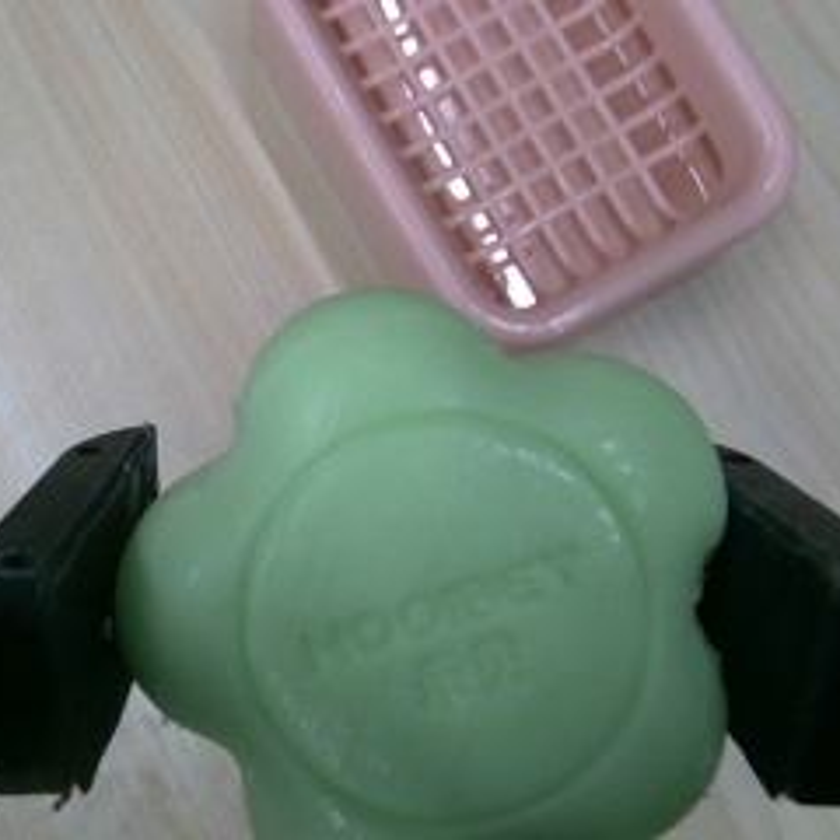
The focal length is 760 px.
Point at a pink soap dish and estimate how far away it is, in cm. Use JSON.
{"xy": [551, 138], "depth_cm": 18.1}
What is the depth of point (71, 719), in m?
0.069
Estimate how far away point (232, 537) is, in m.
0.071
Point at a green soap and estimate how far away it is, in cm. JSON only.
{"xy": [411, 582], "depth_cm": 6.7}
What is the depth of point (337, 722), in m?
0.068
